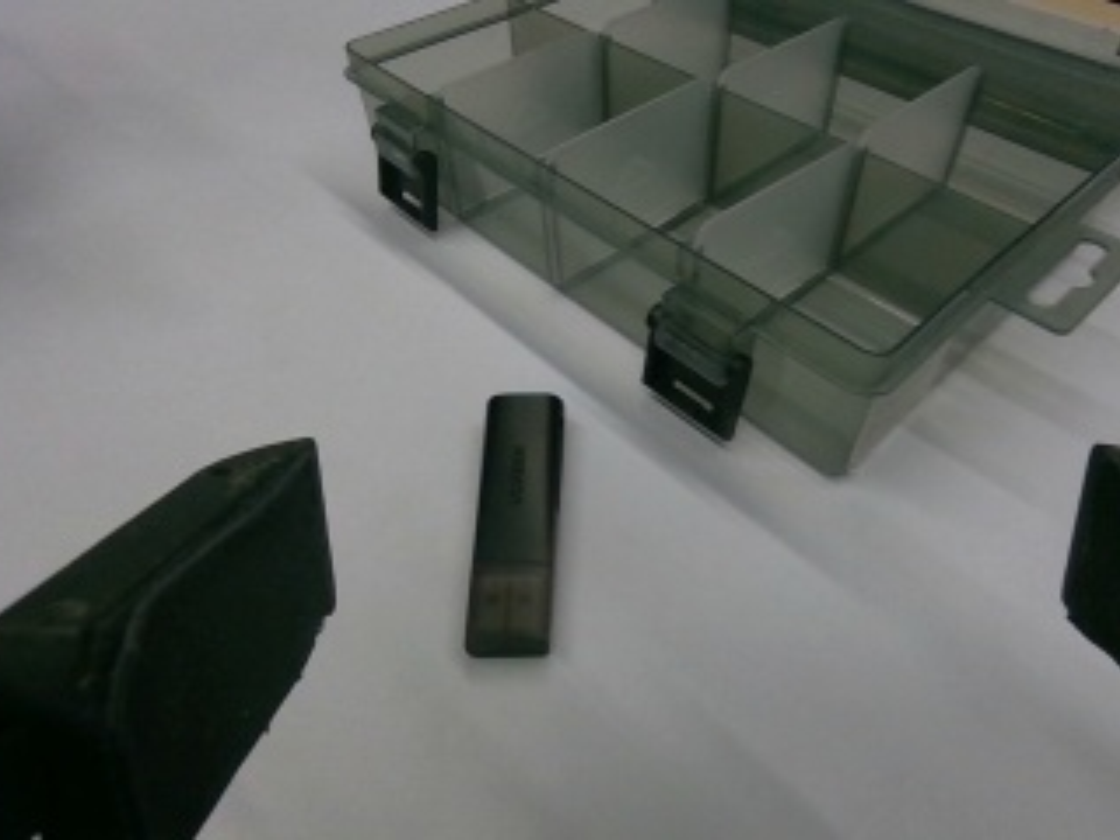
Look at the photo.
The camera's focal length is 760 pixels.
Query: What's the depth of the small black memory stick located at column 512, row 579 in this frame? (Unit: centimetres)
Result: 14.7 centimetres from the camera.
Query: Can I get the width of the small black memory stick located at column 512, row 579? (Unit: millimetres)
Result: Close to 16 millimetres.
